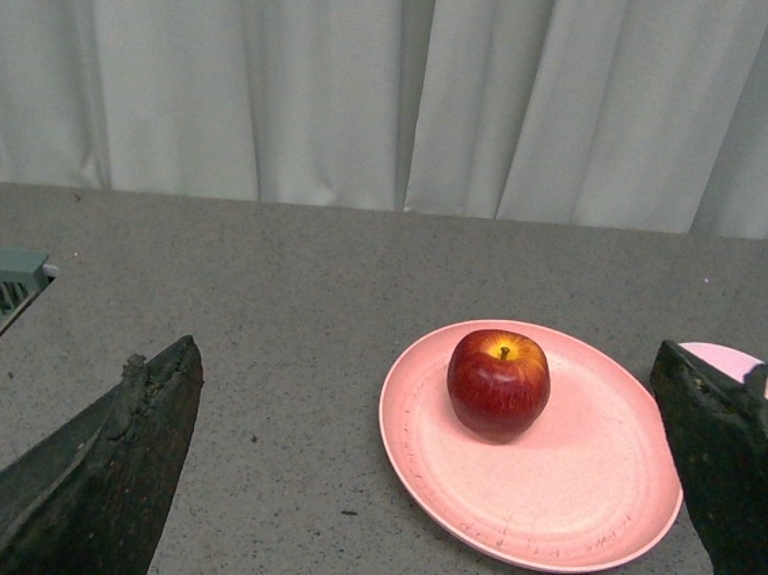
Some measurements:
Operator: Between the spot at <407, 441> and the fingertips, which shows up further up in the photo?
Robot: The fingertips are further up in the photo.
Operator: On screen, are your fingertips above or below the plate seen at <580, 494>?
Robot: In the photo, the fingertips are above the plate seen at <580, 494>.
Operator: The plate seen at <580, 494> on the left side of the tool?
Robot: no
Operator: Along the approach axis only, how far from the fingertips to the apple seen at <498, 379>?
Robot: Around 21.7 cm to go.
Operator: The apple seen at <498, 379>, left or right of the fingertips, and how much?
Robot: Close to 8.2 cm right.
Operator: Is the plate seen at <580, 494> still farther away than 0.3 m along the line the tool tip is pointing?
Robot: no
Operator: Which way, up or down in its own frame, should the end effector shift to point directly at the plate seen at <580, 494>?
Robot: You'd move down.
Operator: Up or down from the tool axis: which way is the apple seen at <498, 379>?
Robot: It's down.
